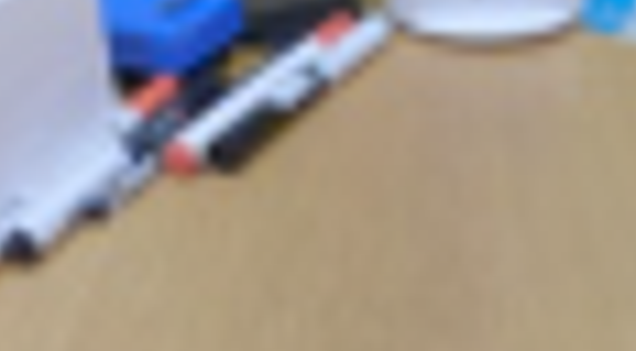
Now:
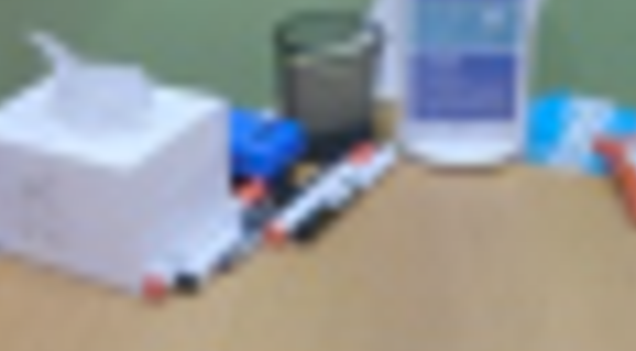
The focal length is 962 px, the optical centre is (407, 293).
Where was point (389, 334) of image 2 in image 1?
[356, 325]
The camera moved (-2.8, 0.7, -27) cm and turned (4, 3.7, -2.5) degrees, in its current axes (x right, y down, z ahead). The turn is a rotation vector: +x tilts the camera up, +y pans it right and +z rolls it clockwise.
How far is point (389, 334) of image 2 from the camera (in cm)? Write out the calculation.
In image 1: (356, 325)
Lens distortion: small
Without the rotation = (356, 325) rotated by (-4, -3.7, 2.5) degrees = (290, 389)
Parallax in x = 290 − 389 = -99 px
Pixels from centre = 290 − 407 = -117 px
Depth = (focal length × move right − pixels from centre × move ahead) ÷ parallax = (962 × (-2.8) − (-117) × (-27)) ÷ (-99) = (-2693.6 − 3159) ÷ (-99) = -5852.6 ÷ (-99) = 59.1 cm
